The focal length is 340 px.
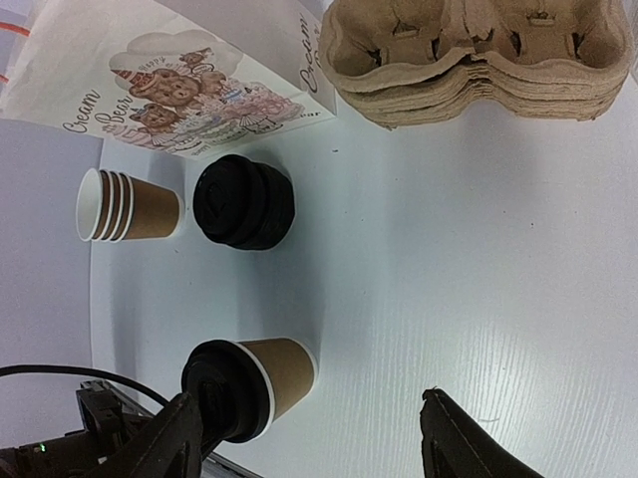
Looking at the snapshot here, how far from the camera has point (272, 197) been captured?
12.56 inches

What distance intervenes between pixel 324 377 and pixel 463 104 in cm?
26.9

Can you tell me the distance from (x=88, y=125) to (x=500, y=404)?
0.454 metres

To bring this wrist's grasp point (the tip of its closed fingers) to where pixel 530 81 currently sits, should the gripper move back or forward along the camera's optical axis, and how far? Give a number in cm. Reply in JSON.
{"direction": "forward", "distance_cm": 5.7}

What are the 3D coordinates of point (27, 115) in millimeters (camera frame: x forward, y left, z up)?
(221, 257, 113)

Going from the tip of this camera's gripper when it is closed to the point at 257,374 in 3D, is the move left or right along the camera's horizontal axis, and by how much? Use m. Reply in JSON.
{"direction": "left", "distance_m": 0.040}

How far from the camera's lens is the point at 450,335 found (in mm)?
258

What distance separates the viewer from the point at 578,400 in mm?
193

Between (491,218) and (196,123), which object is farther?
(196,123)

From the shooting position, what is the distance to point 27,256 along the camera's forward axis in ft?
1.617

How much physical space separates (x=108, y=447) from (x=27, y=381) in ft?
1.851

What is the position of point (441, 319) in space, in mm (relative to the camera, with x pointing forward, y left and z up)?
(263, -106, -65)

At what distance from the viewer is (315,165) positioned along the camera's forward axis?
0.336m

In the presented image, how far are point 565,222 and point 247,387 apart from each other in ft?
0.893

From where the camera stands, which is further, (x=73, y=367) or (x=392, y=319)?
(x=73, y=367)

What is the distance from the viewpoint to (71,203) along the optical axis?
57.2 cm

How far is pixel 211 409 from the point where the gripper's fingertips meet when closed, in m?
0.188

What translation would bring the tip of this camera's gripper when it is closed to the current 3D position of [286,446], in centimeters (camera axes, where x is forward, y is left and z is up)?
(24.0, 2.7, -17.8)

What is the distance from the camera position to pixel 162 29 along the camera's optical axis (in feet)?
0.573

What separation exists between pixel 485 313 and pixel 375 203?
0.440 feet

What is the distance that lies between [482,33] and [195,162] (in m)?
0.377

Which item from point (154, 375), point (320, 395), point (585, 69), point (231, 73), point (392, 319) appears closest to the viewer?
point (585, 69)

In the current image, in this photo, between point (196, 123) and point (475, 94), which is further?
point (196, 123)

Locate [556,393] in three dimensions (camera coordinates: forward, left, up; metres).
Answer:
(0.205, -0.194, -0.123)

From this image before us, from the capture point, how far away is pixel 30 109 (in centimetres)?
21.3

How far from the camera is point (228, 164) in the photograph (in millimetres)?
318

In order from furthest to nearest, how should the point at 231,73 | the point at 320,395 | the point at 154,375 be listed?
the point at 154,375, the point at 320,395, the point at 231,73
